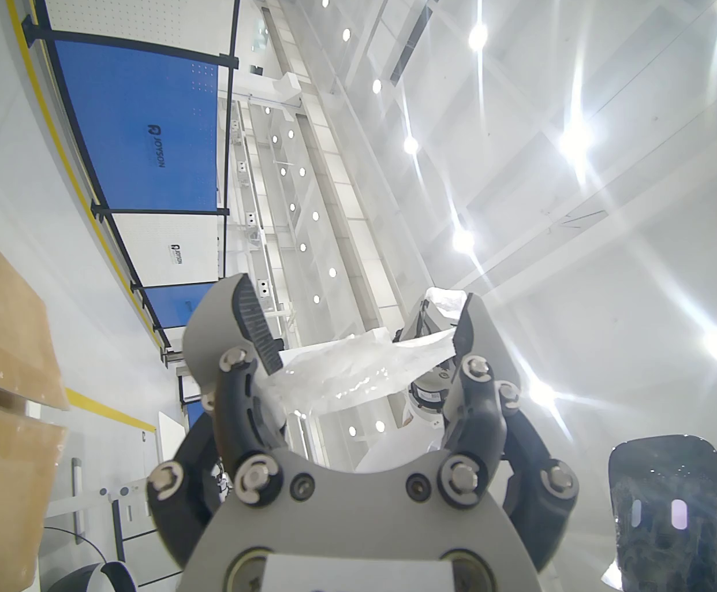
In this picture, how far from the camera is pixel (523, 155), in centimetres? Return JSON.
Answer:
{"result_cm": 440.9}
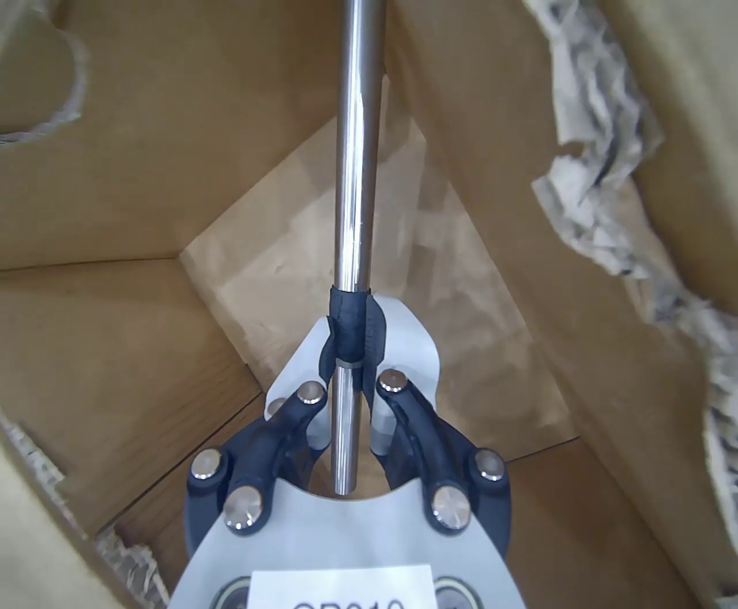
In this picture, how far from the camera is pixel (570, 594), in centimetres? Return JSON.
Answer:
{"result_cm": 11.6}
